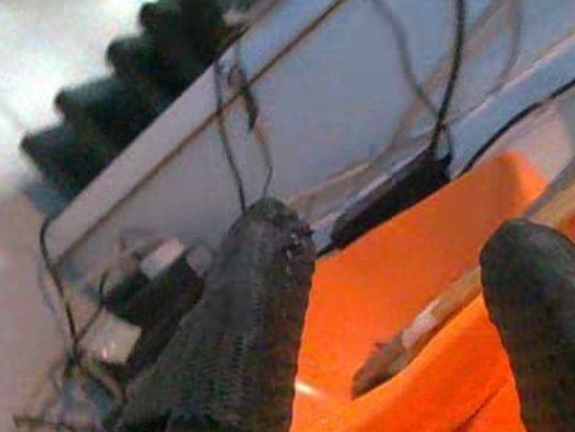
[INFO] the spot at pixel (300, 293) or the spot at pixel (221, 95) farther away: spot at pixel (221, 95)
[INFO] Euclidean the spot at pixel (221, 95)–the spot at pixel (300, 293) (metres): 0.546
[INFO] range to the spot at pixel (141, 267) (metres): 0.667
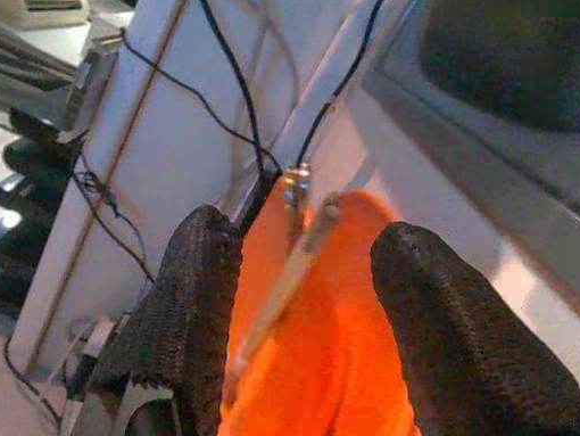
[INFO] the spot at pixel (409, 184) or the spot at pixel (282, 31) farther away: spot at pixel (282, 31)
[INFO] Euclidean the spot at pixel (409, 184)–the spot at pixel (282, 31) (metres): 0.294
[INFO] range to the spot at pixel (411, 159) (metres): 0.286
